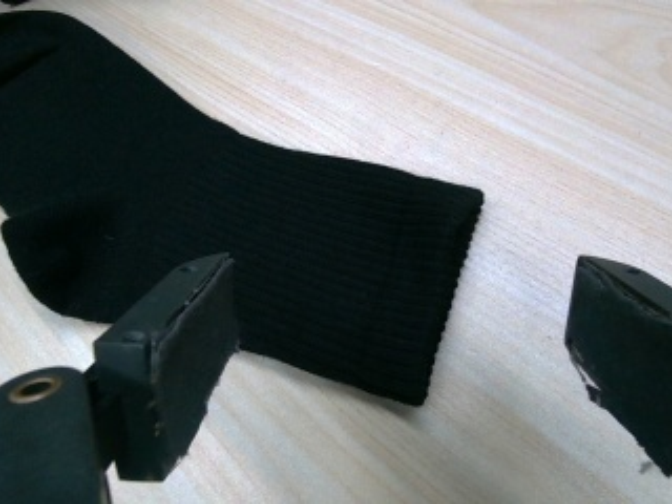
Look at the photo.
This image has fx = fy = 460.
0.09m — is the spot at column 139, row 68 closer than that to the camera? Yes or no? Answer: no
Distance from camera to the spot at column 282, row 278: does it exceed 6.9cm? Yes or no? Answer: yes
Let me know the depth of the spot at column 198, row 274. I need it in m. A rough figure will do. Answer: 0.09m
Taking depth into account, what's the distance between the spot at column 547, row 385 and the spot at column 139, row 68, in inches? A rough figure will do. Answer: 8in
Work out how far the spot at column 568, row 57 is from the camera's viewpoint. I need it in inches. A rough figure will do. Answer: 7in
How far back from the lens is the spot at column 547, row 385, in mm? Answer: 122mm
